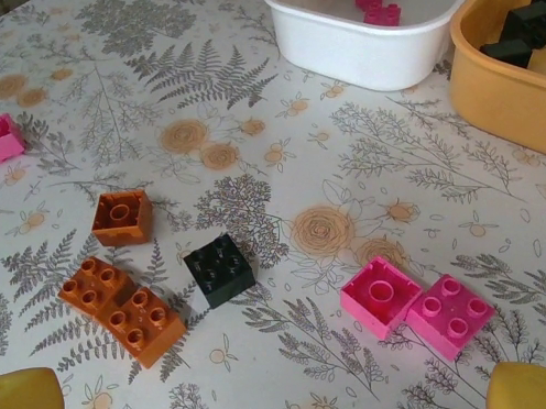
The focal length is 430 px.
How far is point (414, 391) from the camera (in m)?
0.220
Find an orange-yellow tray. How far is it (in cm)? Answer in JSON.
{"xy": [538, 108], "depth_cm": 27.0}
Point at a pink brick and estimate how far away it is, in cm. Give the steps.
Location: (448, 312)
Opposite edges: (425, 340), (470, 290)
Size in pixels = √((470 − 425)² + (340 − 290)²) = 67 px
Physical size ≈ 3.5 cm
Distance from the camera = focal length × physical size ÷ size in pixels = 430 × 3.5 ÷ 67 = 22.5 cm
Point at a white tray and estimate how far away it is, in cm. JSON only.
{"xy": [324, 37], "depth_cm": 33.6}
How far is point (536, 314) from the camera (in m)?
0.236
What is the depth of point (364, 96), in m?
0.358
